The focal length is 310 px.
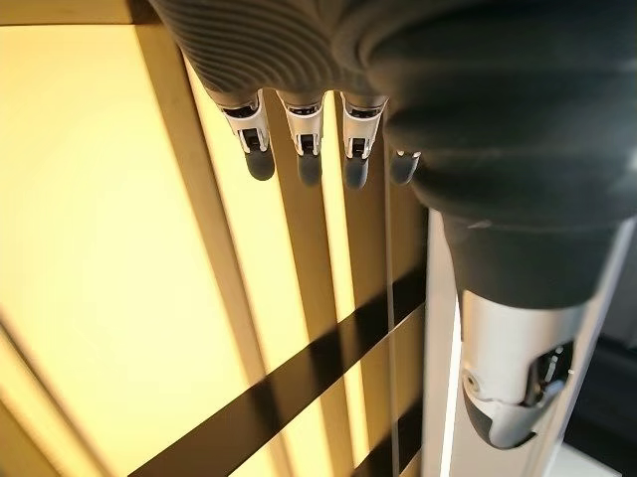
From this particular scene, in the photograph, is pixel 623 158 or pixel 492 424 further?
pixel 492 424

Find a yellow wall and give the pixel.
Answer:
(101,249)

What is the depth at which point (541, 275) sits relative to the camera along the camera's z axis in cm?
6.9

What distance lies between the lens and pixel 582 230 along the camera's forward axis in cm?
6.1

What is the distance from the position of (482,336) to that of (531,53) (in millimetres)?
66

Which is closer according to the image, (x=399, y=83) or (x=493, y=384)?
(x=399, y=83)

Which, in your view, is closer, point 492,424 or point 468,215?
point 468,215

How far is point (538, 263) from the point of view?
6.7 centimetres

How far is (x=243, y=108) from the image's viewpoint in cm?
11.2

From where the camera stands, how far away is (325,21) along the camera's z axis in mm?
60

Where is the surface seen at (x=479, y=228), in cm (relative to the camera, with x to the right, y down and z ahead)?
(3.4, -0.6, 6.9)

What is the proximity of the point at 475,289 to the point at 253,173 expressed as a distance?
0.377ft

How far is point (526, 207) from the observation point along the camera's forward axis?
62 millimetres

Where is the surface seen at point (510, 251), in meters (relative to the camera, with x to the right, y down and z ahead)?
(0.041, -0.001, 0.069)

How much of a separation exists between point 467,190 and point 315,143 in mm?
118

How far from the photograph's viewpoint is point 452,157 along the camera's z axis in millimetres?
64

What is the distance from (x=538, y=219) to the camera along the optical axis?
62mm

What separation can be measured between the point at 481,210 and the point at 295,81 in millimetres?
55
